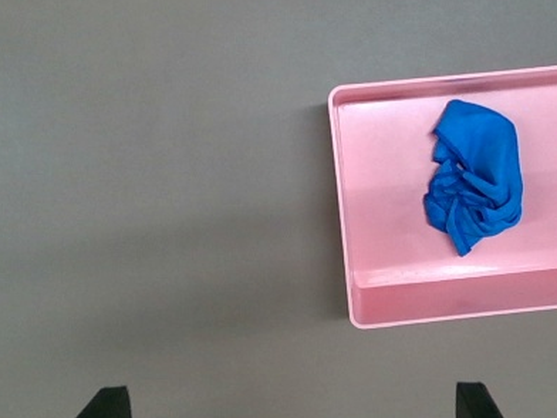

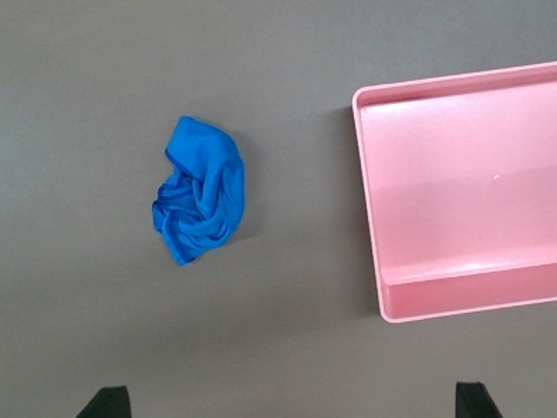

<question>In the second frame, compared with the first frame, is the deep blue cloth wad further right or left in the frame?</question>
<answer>Left</answer>
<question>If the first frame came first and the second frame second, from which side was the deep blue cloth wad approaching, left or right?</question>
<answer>Right</answer>
